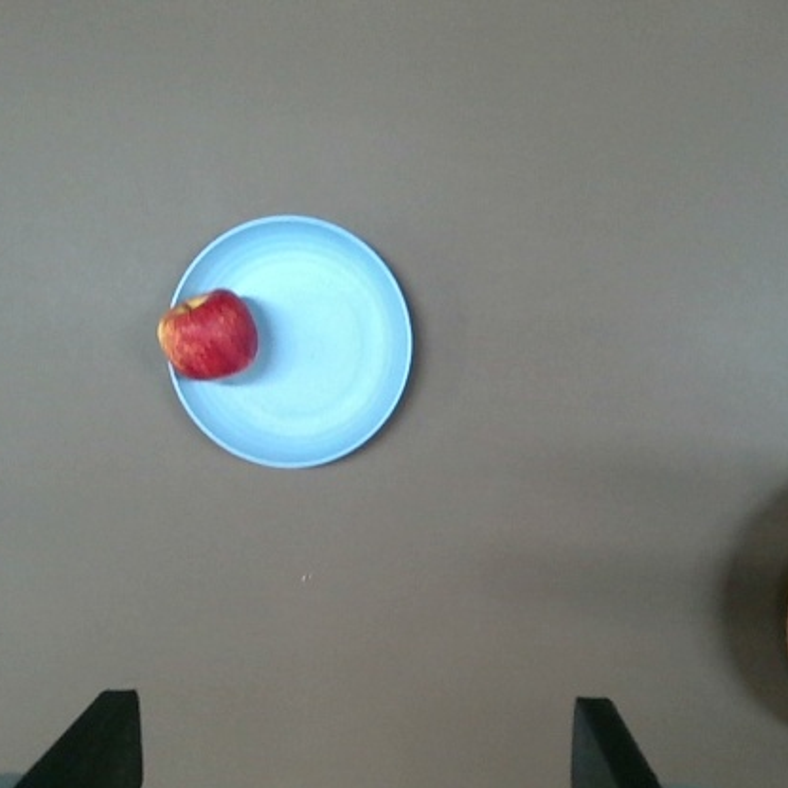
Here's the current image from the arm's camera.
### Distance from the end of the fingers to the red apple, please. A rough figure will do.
17 in.

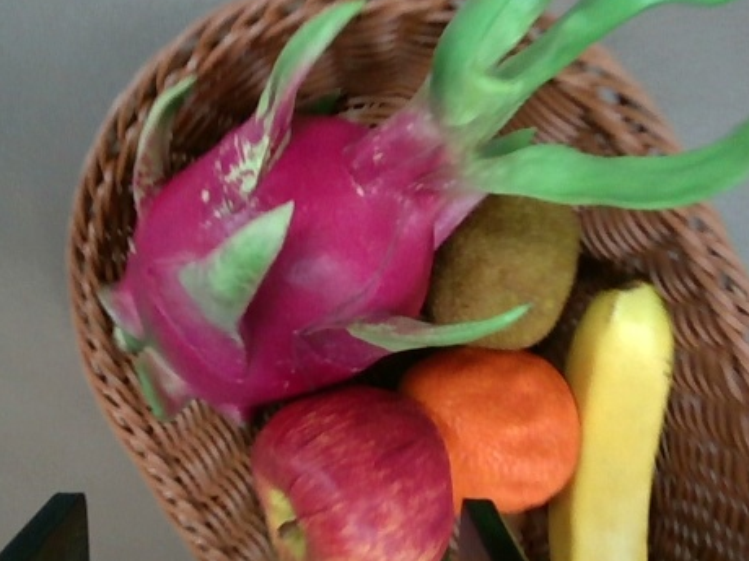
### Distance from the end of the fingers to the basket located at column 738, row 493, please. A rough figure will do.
8 in.

